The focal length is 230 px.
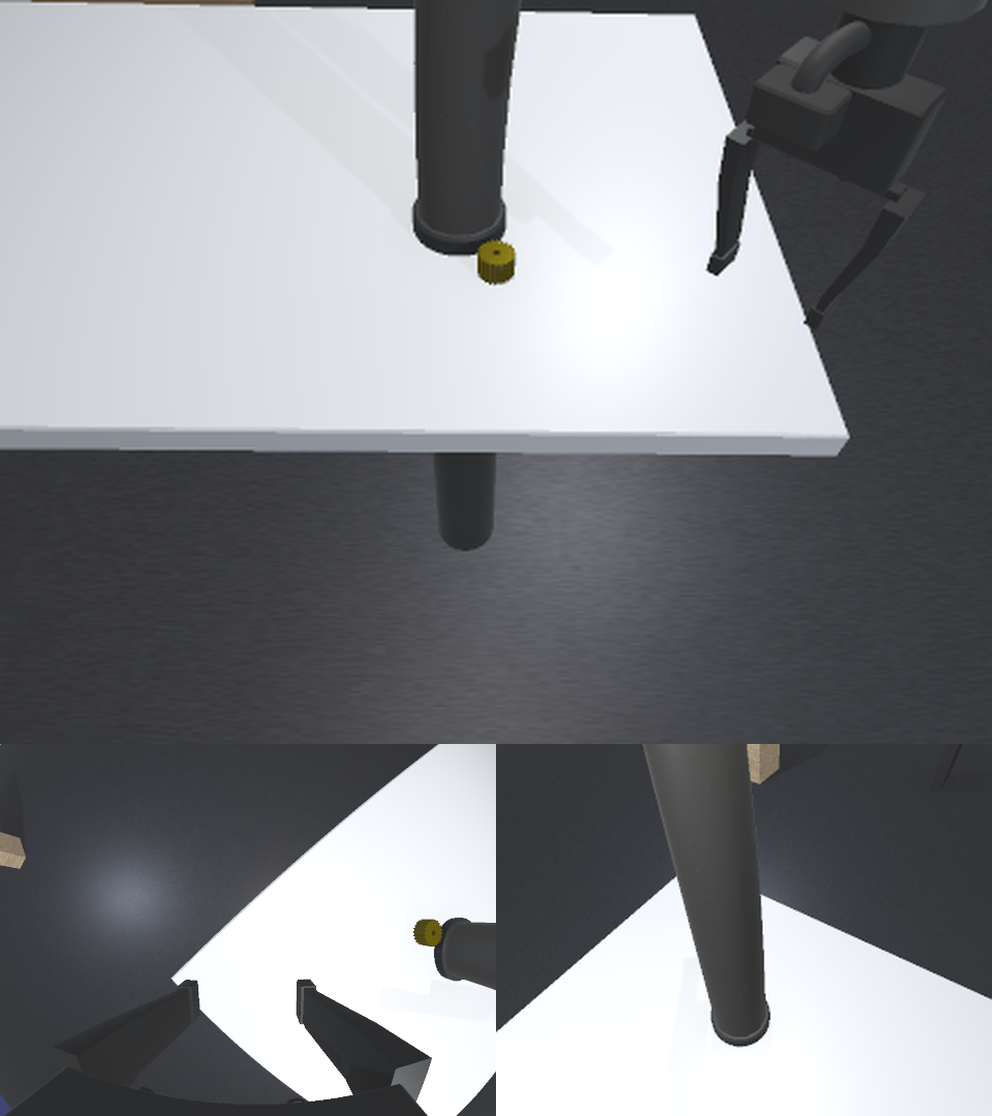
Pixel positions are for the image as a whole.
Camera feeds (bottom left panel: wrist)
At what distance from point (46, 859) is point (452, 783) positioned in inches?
67.08

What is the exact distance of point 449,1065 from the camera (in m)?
0.239

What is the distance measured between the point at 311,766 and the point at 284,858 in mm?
489

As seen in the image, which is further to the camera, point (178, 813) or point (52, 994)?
point (52, 994)

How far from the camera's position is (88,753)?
0.886 metres

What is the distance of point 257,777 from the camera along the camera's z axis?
0.843 meters

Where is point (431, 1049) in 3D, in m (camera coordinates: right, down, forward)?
(0.286, 0.190, 0.241)

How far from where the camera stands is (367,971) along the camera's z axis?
9.56 inches

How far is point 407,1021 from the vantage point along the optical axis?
0.242 meters

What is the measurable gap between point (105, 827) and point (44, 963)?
851 mm

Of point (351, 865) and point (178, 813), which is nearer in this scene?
point (351, 865)

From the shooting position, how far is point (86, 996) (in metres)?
0.940

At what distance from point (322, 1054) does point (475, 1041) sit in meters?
0.336

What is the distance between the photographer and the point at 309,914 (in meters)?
0.244

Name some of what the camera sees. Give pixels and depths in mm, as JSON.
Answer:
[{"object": "gear", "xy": [428, 932], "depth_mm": 213}]

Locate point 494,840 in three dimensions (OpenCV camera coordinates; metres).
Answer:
(0.450, -0.167, 0.215)

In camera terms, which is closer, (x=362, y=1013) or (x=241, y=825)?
(x=362, y=1013)

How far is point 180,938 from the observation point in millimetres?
893
